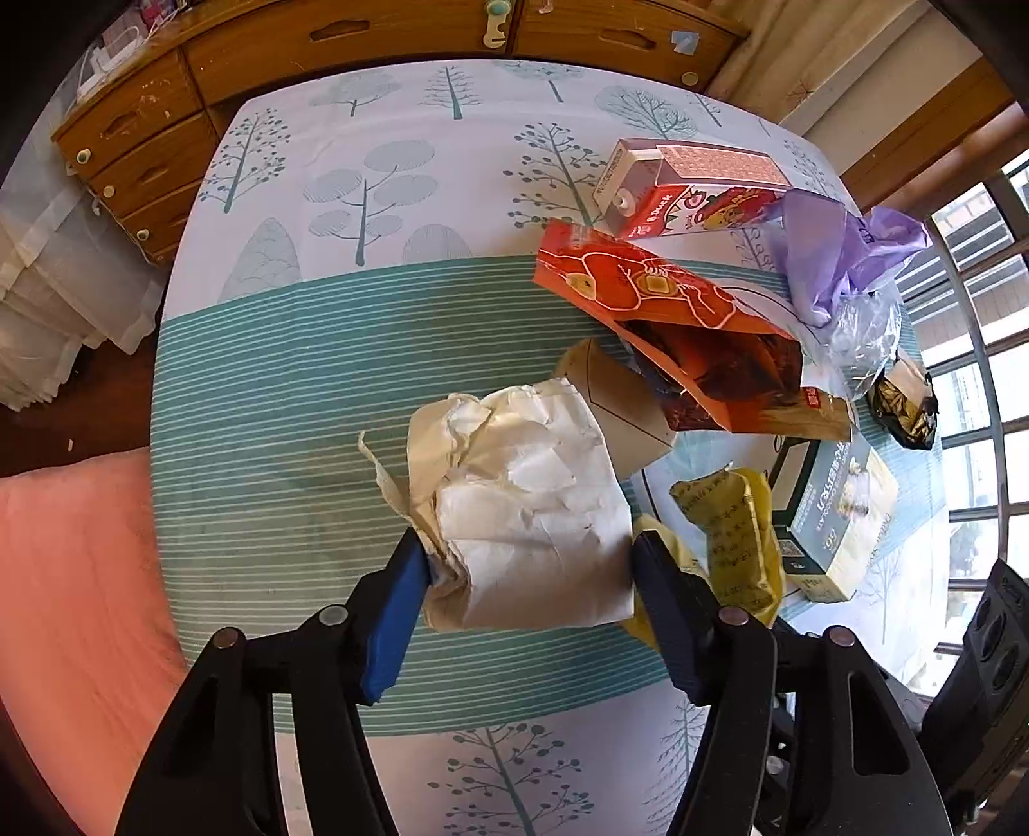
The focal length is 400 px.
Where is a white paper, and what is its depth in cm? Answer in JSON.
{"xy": [516, 503], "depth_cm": 11.0}
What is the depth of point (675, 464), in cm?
19.6
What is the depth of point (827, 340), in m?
0.210
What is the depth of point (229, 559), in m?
0.148
